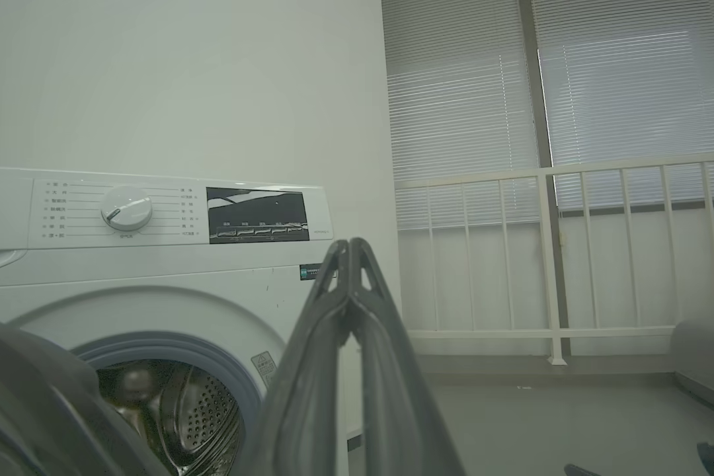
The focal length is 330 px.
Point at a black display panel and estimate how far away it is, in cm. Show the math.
Position in the image: (257, 215)
Endpoints: (208, 215), (305, 212)
Span in pixels = sqrt((305 - 208)^2 + (215 - 212)^2) = 97 px
True span ≈ 14.5 cm
Distance = focal length * true span / span in pixels = 330 * 14.5 / 97 = 49.3 cm
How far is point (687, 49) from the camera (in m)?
1.23
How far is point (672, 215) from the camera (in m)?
1.28
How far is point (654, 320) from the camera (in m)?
1.32
